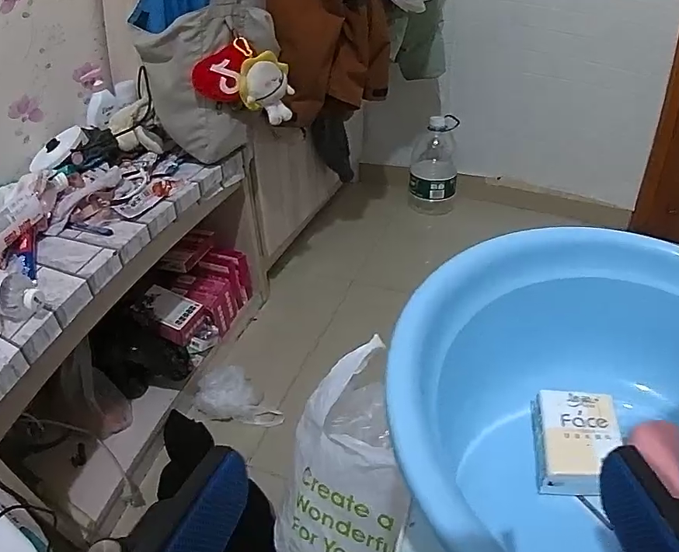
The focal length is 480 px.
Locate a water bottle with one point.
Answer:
[433, 165]

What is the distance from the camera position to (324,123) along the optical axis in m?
1.22

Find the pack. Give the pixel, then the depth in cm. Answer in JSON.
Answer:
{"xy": [576, 441], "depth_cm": 22.6}

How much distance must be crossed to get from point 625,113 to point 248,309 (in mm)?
1291

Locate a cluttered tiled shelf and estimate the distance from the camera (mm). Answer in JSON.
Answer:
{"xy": [113, 251], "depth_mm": 710}

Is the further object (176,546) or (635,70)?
(635,70)

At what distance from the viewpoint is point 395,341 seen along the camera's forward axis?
19.9 cm

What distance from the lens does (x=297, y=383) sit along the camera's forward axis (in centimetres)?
103.6

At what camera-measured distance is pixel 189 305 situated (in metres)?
1.01

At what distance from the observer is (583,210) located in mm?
1513

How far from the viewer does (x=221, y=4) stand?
77.2 centimetres

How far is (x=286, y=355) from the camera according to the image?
1112mm

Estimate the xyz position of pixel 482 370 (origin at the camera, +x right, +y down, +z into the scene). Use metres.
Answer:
(0.080, 0.053, 0.255)

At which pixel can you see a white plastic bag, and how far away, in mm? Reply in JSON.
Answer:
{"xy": [339, 492], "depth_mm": 574}

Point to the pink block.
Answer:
(657, 453)

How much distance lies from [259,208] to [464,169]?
2.733 ft

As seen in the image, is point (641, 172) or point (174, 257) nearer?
point (174, 257)

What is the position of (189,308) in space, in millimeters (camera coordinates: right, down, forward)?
(-327, 65, 1006)

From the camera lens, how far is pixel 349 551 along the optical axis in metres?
0.57

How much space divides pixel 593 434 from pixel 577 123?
1.44 metres

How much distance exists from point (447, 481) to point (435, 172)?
1.46 m

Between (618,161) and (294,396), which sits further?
(618,161)
